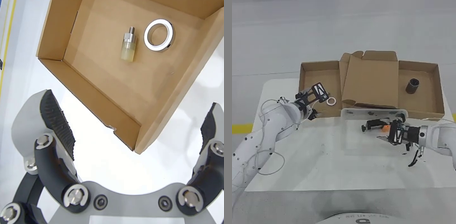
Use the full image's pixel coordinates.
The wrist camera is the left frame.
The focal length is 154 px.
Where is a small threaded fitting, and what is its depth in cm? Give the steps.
Pixel: (129, 45)
Endpoints: (126, 60), (132, 26)
Size in pixels = sqrt((132 - 126)^2 + (60 - 26)^2) = 35 px
Real size ≈ 6.1 cm
Depth = focal length * real size / size in pixels = 154 * 6.1 / 35 = 26.8 cm
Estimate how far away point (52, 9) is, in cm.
31.3
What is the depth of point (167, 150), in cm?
26.6
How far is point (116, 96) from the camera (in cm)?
31.0
